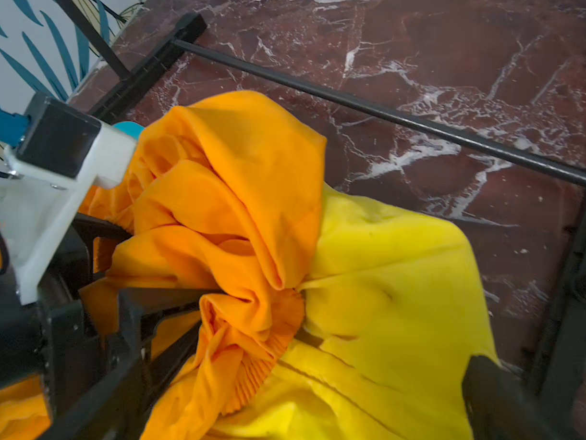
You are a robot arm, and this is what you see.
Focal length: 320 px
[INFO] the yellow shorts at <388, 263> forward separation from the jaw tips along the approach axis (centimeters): 9.7
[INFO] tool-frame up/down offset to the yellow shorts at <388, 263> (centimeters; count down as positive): +4.0
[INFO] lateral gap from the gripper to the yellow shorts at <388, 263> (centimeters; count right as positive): +5.1
